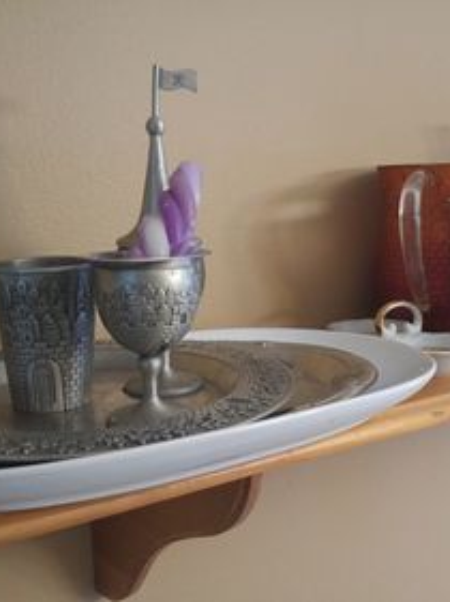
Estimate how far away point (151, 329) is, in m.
0.38
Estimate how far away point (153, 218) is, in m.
0.43
